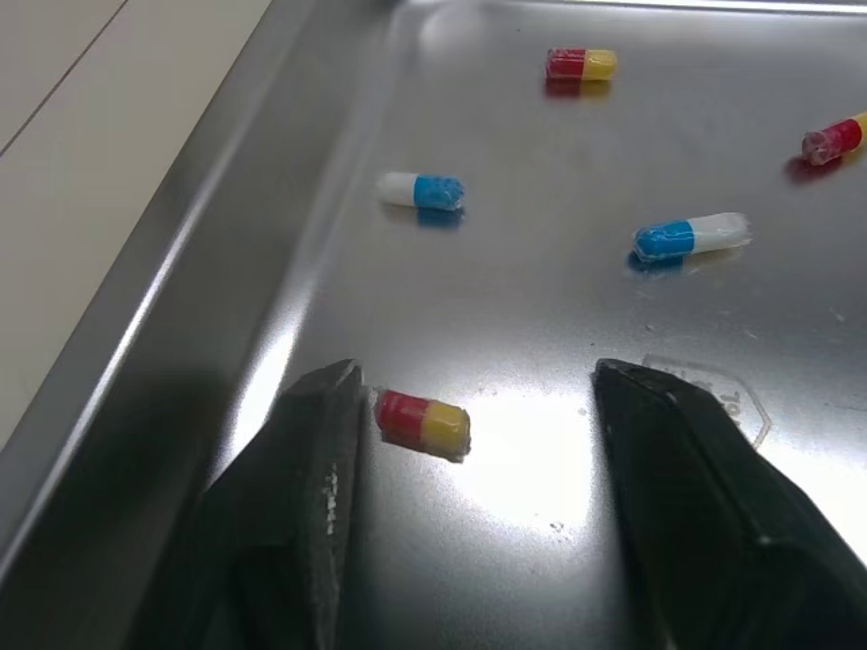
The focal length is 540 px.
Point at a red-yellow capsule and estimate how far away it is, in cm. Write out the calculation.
Location: (421, 423)
Opposite edges: (374, 410), (470, 439)
Apparent span = √((470 - 374)² + (439 - 410)²) = 100 px
True span ≈ 1.9 cm
Depth = focal length · true span / apparent span = 540 · 1.9 / 100 = 10.3 cm
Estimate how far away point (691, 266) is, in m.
0.120
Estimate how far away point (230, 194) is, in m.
0.122
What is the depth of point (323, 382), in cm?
9.7
